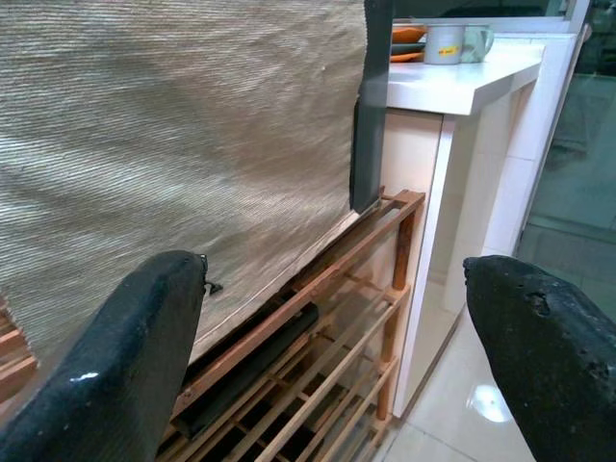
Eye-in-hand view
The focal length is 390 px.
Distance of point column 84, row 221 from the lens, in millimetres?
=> About 202 mm from the camera.
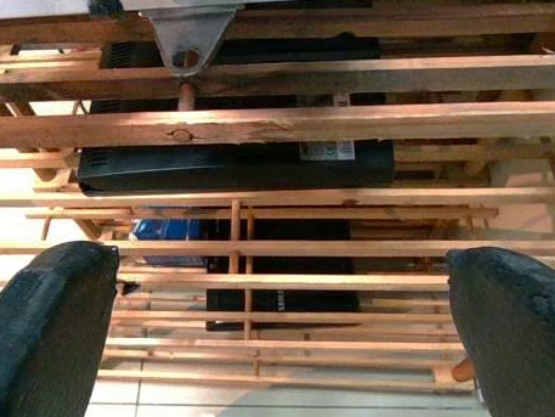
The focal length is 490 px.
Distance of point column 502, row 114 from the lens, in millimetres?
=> About 226 mm from the camera.
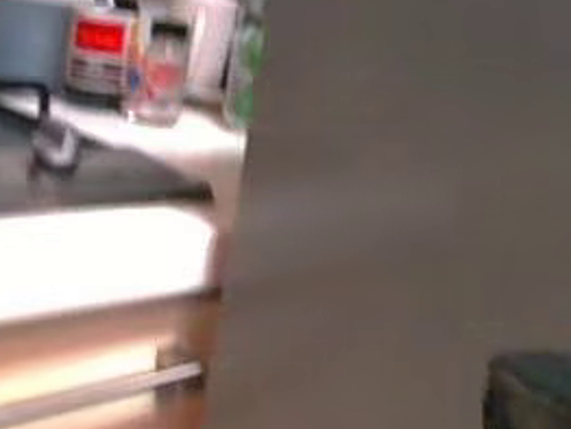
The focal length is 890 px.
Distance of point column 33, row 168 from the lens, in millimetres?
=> About 535 mm from the camera.
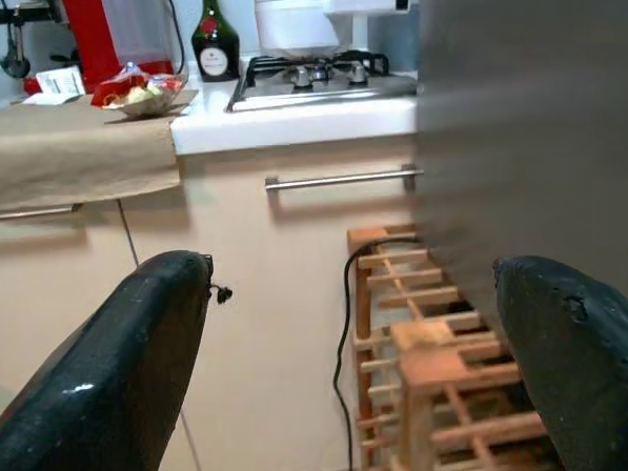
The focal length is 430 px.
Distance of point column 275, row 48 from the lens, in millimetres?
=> About 776 mm from the camera.
